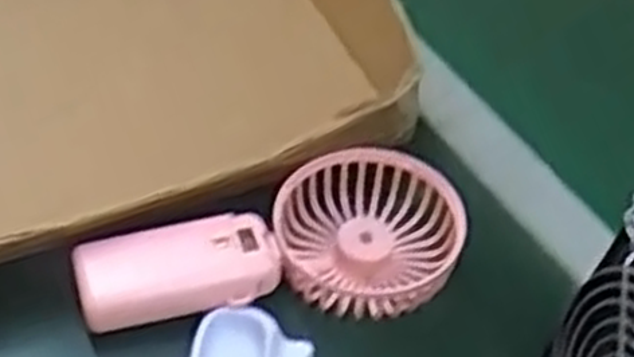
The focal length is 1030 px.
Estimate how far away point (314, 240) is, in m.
0.482
